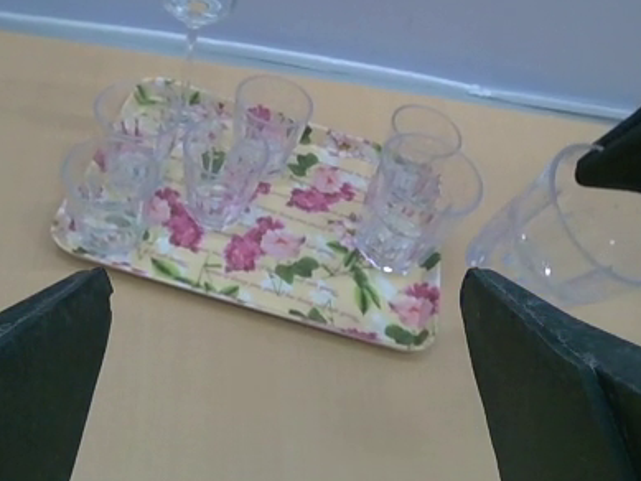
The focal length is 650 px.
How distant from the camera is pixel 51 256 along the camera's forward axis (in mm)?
461

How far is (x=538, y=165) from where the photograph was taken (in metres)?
0.677

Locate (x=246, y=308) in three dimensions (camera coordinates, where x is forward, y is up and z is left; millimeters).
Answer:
(475, -50, 55)

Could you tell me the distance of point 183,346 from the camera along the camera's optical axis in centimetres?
44.5

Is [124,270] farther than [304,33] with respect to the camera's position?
No

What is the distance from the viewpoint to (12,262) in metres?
0.449

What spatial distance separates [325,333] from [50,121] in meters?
0.295

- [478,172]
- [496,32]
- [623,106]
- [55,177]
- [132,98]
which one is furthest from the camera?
[623,106]

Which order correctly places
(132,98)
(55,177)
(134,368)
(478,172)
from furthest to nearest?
(478,172) → (132,98) → (55,177) → (134,368)

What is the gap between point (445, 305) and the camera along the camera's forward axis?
1.731 feet

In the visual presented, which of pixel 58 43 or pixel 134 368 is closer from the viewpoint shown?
pixel 134 368

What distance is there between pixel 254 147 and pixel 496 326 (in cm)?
44.4

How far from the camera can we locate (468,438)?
45.9 cm

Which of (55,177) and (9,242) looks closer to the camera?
(9,242)

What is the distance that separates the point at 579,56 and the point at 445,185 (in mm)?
263

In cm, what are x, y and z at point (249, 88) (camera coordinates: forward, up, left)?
(58.2, 13.9, 6.5)

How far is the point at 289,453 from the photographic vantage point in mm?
419

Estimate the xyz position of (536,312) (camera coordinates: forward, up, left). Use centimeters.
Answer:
(11.3, -1.2, -3.7)

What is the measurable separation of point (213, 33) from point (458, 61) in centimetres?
27.5

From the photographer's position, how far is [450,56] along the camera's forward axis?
0.713m

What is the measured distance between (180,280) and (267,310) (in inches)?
2.65

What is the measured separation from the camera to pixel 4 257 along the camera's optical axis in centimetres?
45.0

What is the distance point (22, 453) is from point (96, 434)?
1.022 feet
